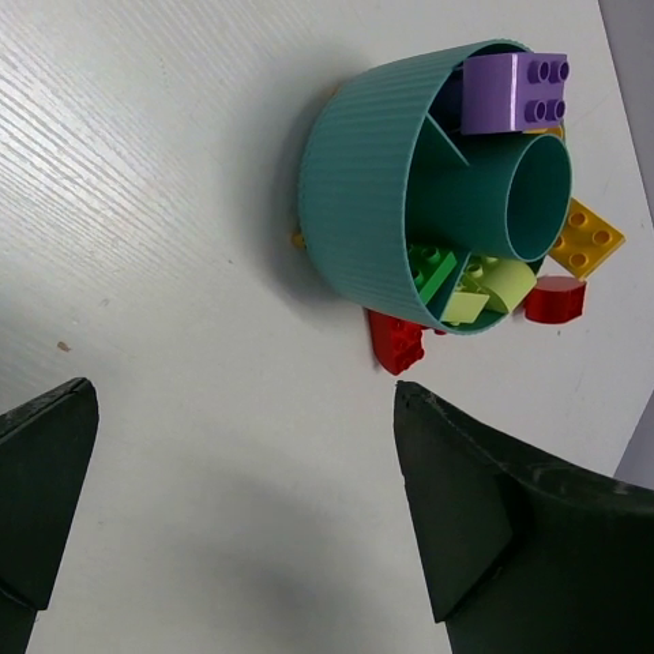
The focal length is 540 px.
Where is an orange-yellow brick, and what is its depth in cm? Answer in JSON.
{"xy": [586, 236], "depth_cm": 29.5}
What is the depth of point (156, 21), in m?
0.25
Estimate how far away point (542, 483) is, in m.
0.08
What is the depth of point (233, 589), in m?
0.37
